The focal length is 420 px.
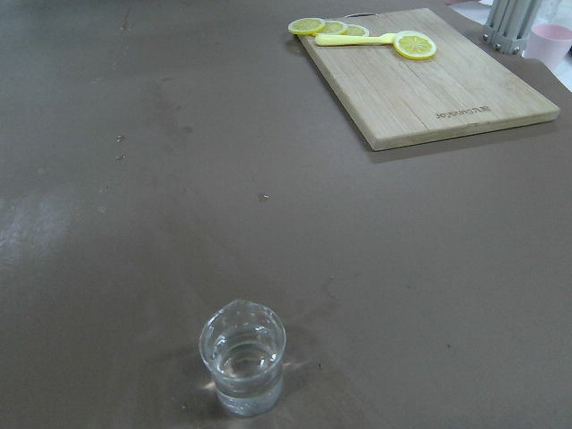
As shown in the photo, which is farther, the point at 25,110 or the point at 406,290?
the point at 25,110

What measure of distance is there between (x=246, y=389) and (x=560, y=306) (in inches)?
10.07

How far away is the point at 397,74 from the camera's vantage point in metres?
0.549

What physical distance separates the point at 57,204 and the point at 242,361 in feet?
0.822

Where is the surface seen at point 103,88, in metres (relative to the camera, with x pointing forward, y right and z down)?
(0.556, -0.244, -0.168)

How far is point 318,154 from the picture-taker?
0.459m

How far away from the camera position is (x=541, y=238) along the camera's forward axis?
37.4cm

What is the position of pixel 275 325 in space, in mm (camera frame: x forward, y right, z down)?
(248, -6, 66)

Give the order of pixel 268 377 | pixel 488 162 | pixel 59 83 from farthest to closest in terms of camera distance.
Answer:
pixel 59 83 > pixel 488 162 > pixel 268 377

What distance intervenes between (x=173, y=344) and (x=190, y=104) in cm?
32.7

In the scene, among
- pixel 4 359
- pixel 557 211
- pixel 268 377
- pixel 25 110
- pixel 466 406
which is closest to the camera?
pixel 268 377

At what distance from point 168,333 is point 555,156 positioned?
43.9 centimetres

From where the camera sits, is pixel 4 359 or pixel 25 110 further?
pixel 25 110

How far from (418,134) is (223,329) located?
1.037 feet

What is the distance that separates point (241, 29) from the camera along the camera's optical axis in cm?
69.2

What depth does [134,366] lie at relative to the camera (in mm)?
291

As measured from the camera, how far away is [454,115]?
481mm

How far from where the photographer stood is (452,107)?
49.3 centimetres

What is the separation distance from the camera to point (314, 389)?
281mm

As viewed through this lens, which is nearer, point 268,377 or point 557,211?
point 268,377

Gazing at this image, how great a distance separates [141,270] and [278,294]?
0.118 m

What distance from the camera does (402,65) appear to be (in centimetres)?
56.7

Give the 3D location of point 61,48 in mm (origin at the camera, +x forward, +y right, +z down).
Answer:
(639, -346, -256)
